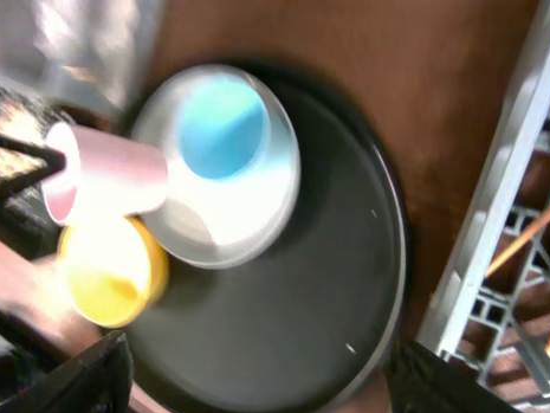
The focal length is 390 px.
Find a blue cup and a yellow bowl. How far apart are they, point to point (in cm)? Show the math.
Blue cup: at (221, 124), depth ≈ 29.6 cm
Yellow bowl: at (114, 258), depth ≈ 44.3 cm
Offset in the image plane ≈ 18.3 cm
Depth offset = 44.3 − 29.6 = 14.7 cm
Distance = √(offset in the image plane² + depth offset²) = √(18.3² + 14.7²) = 23.5 cm
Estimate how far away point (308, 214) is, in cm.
34.7
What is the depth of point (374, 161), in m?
0.317
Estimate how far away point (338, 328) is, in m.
0.337
